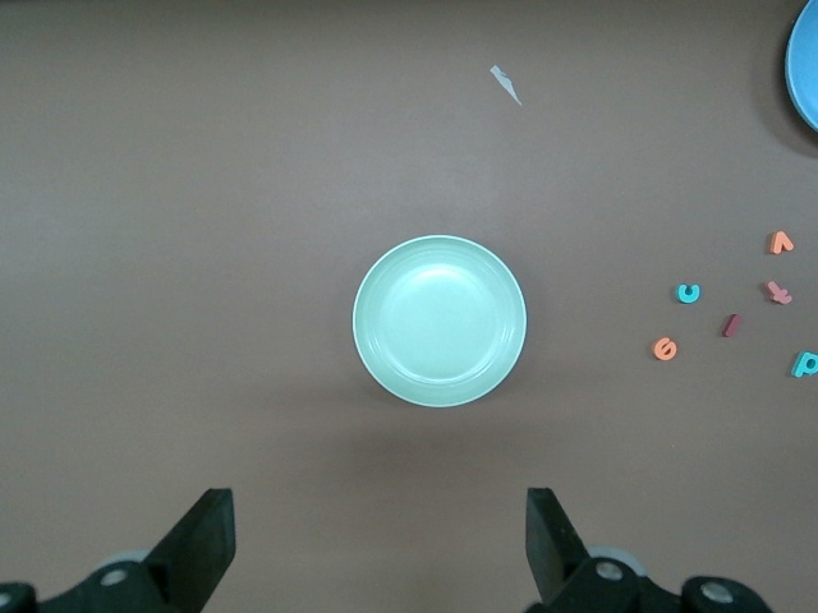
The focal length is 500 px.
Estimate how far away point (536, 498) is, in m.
0.143
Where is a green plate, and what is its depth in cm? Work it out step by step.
Position in the image: (439, 313)
Edge pixels: (353, 321), (525, 321)
Apparent size = 525 − 353 = 172 px
True size ≈ 19.6 cm
Depth = focal length × true size / apparent size = 500 × 19.6 / 172 = 57.0 cm
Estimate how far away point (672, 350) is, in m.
0.583
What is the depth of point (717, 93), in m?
0.561
